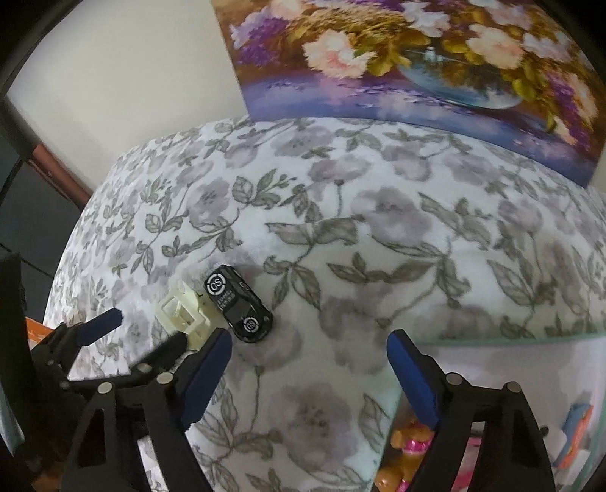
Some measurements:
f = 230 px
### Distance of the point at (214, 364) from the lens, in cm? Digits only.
9.0

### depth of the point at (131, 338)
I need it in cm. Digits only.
20.7

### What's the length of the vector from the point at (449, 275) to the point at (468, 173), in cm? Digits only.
13.2

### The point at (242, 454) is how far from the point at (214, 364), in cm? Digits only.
12.6

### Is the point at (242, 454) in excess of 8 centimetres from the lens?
Yep

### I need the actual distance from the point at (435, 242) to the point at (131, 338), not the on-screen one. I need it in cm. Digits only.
33.3

